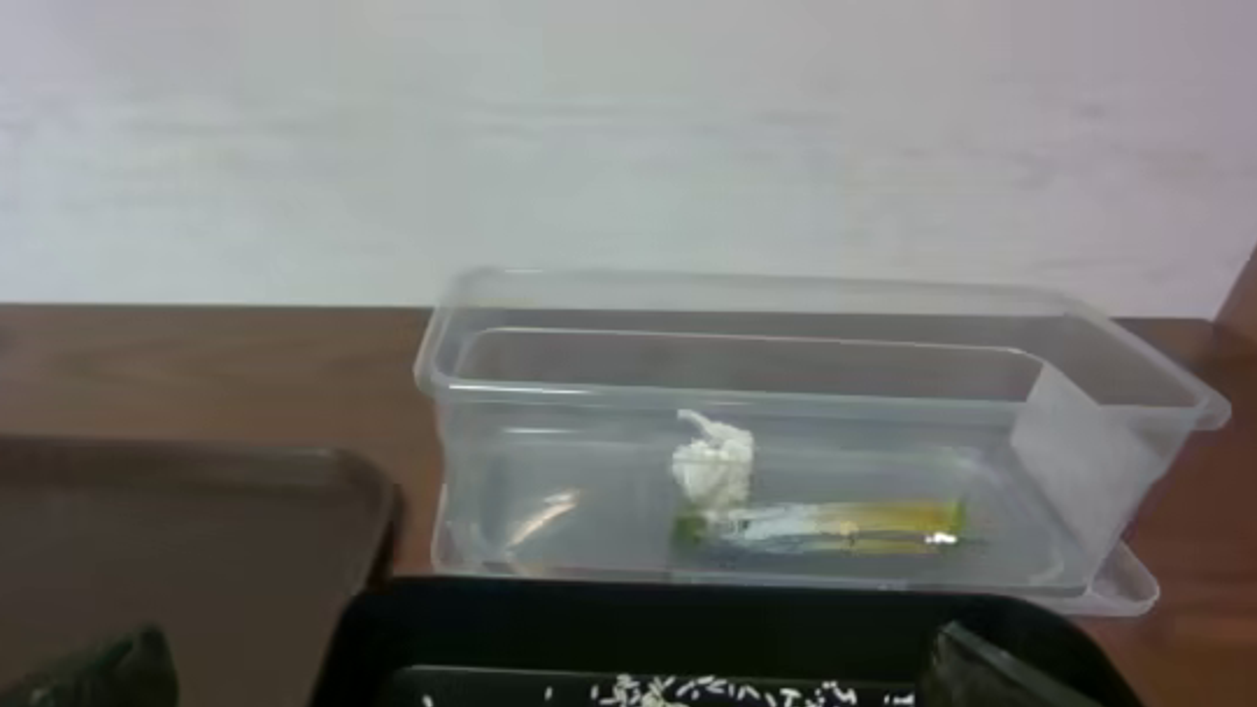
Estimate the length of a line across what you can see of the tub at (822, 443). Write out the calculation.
True size ≈ 29.3 cm
Edge pixels: (435, 411), (1174, 458)
Size in pixels = sqrt((1174 - 435)^2 + (458 - 411)^2) = 740 px
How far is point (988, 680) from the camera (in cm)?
7.8
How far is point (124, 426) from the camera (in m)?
0.456
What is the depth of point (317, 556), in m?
0.358
